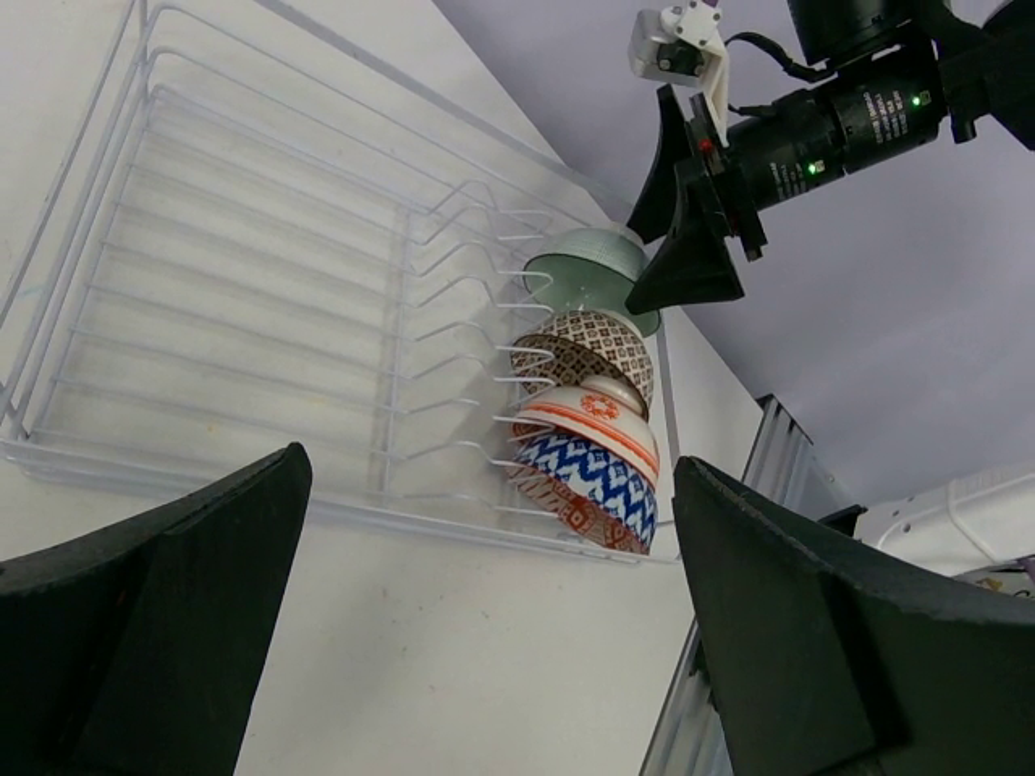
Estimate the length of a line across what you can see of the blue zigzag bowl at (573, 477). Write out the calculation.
True size ≈ 9.9 cm
Edges: (525, 446), (654, 532)
Size in the image = √((654 − 525)² + (532 − 446)²) = 155 px
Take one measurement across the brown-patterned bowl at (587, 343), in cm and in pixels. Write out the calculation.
True size ≈ 10.2 cm
Edges: (515, 343), (652, 368)
Size in the image = √((652 − 515)² + (368 − 343)²) = 139 px
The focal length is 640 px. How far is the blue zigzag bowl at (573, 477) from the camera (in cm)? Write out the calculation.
Distance from the camera = focal length × true size / size in the image = 640 × 9.9 / 155 = 40.9 cm
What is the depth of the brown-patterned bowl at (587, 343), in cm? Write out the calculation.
Distance from the camera = focal length × true size / size in the image = 640 × 10.2 / 139 = 47.0 cm
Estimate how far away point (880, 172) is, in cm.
61.1
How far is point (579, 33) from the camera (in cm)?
66.4
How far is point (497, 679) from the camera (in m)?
0.437
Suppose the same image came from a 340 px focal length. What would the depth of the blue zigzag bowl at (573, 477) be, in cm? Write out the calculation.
Distance from the camera = focal length × true size / size in the image = 340 × 9.9 / 155 = 21.7 cm
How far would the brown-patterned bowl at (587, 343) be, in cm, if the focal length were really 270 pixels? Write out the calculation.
Distance from the camera = focal length × true size / size in the image = 270 × 10.2 / 139 = 19.8 cm
